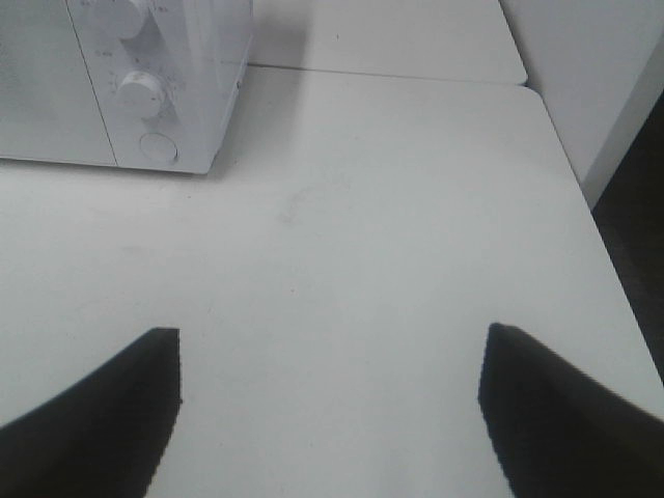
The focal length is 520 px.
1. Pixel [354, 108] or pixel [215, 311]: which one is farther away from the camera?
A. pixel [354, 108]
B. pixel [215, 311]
A. pixel [354, 108]
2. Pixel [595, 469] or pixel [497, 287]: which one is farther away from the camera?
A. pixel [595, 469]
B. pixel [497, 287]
B. pixel [497, 287]
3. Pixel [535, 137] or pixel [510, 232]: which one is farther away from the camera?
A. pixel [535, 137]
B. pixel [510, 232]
A. pixel [535, 137]
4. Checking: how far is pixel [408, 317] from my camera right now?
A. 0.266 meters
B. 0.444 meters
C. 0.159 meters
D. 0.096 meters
B. 0.444 meters
